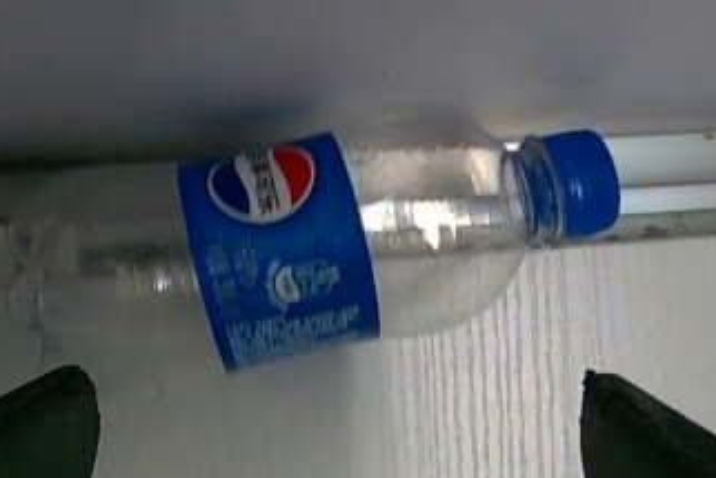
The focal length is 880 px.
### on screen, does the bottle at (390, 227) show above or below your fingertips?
Above

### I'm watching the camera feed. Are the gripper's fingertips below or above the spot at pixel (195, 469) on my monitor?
Above

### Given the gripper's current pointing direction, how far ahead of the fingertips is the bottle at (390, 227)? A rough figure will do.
About 77 mm

